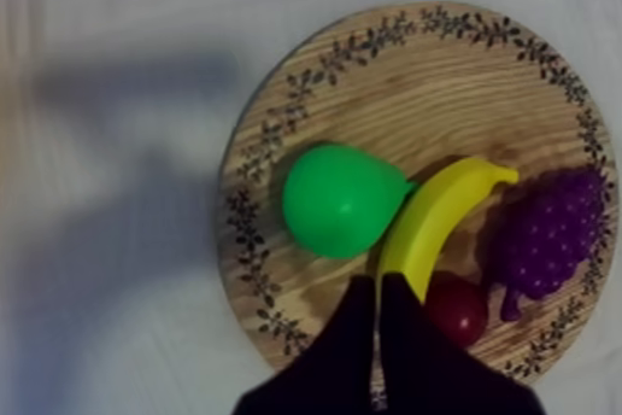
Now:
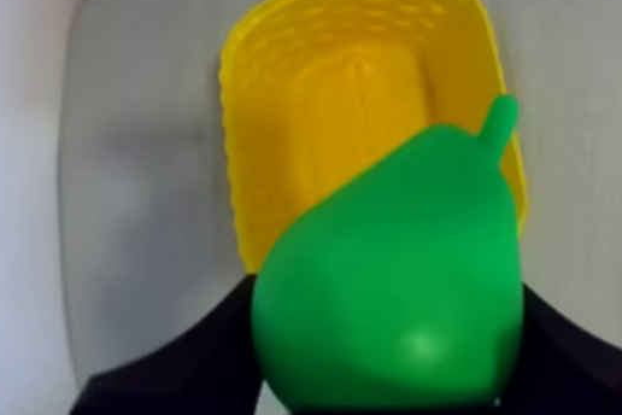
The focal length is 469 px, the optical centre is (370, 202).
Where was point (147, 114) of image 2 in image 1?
out of view
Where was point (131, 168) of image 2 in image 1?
out of view
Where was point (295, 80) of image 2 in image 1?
out of view
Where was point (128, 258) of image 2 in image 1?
out of view
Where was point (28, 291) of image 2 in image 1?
out of view
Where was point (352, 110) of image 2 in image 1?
out of view
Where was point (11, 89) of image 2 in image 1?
out of view
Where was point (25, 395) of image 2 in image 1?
out of view
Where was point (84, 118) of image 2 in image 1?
out of view
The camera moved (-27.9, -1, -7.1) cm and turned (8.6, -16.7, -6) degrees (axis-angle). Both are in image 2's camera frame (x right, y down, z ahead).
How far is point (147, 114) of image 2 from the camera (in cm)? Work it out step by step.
In image 1: out of view, so can't triangulate
Depth ≈ 42.1 cm
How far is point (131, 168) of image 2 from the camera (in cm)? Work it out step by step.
In image 1: out of view, so can't triangulate
Depth ≈ 41.9 cm
